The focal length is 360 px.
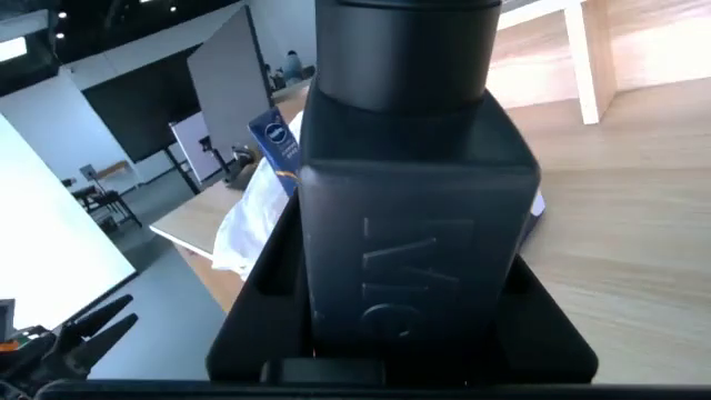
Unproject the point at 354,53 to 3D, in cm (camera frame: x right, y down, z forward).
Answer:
(0.0, -2.5, 6.0)

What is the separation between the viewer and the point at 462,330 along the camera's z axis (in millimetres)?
73

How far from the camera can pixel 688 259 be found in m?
0.26

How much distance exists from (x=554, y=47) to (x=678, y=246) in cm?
38.4

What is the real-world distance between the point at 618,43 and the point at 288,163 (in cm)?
48.3

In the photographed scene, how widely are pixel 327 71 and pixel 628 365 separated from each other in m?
0.26

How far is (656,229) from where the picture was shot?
29.4cm

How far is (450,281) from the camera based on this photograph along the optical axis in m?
0.07

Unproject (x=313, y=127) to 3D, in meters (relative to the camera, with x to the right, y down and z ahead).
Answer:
(-0.006, -0.013, 0.061)

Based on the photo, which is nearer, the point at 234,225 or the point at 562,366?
the point at 562,366

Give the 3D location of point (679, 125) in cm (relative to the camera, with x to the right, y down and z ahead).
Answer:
(35.7, -8.5, 39.2)

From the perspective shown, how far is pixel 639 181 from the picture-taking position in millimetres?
348

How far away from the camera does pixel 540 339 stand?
7.2 centimetres

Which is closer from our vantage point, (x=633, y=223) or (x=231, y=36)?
(x=633, y=223)

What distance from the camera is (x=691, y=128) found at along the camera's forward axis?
379 millimetres

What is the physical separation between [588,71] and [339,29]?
513 mm

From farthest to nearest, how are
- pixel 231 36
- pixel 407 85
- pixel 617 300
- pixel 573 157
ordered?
1. pixel 231 36
2. pixel 573 157
3. pixel 617 300
4. pixel 407 85

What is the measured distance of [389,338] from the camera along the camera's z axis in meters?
0.07

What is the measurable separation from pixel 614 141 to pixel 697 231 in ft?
0.59

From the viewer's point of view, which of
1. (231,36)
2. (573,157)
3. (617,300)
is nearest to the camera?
(617,300)

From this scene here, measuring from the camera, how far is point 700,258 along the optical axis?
25.7 centimetres

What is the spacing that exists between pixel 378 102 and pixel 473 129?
17mm

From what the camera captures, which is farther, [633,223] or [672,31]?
[672,31]
